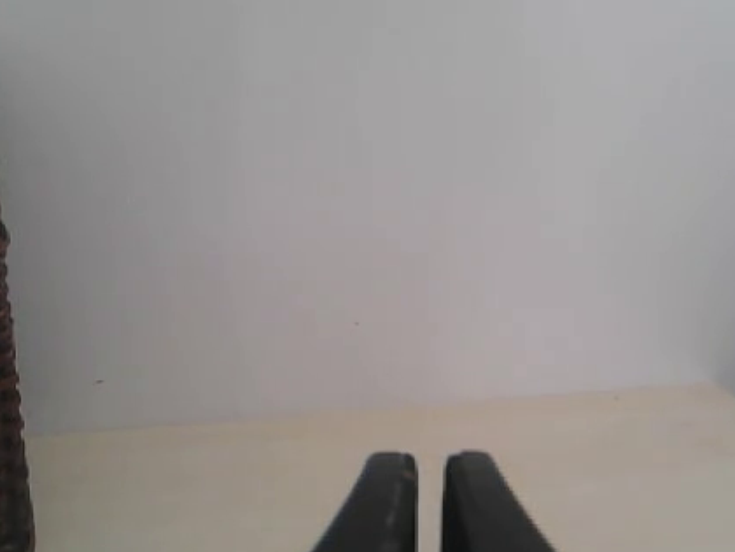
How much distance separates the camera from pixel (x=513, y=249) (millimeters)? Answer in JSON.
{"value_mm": 747}
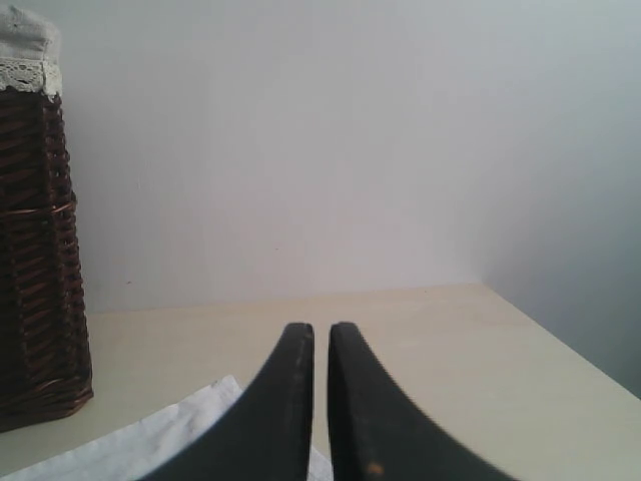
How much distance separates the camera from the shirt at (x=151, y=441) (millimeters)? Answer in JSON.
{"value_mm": 454}
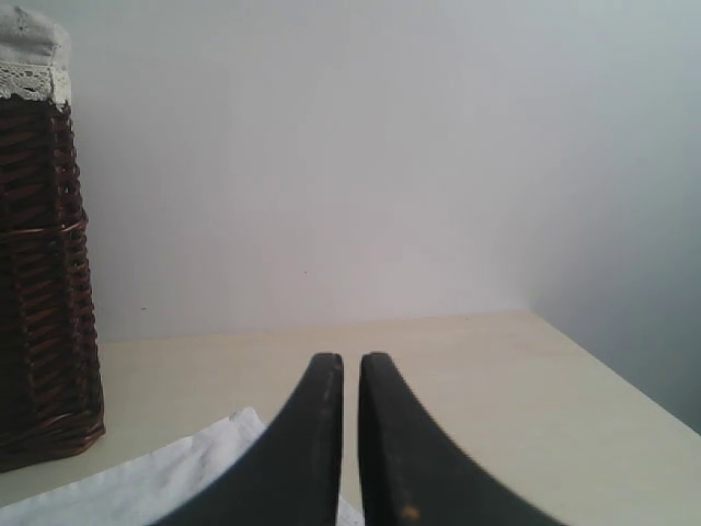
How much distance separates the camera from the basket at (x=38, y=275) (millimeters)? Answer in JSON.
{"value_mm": 442}
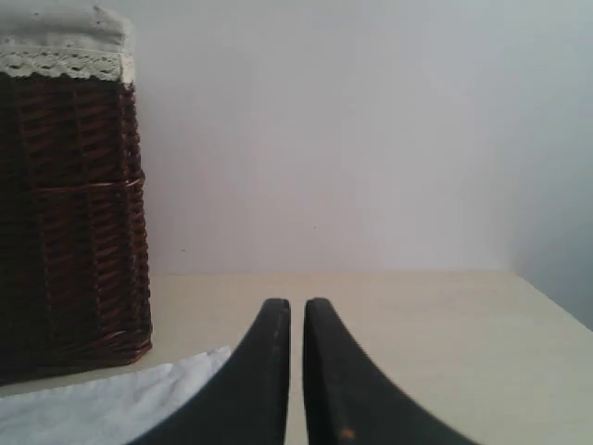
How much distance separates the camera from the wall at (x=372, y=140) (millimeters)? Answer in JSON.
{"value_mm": 708}
